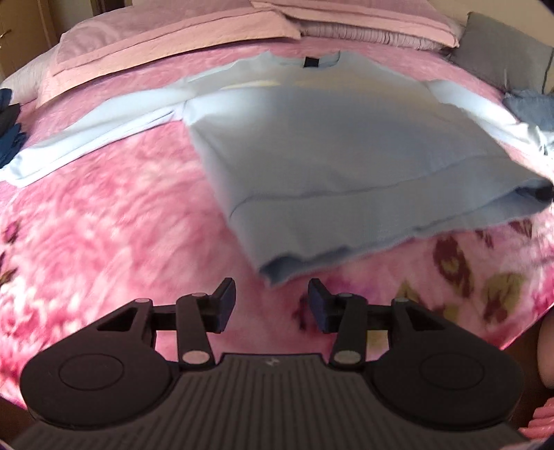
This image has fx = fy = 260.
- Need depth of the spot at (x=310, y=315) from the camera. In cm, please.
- approximately 16.5 centimetres
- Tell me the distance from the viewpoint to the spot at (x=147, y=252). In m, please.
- approximately 0.200 metres
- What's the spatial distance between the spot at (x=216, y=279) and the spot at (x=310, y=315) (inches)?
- approximately 2.9 inches
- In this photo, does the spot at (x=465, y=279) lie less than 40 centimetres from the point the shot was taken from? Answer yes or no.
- yes
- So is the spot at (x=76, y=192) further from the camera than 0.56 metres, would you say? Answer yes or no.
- no
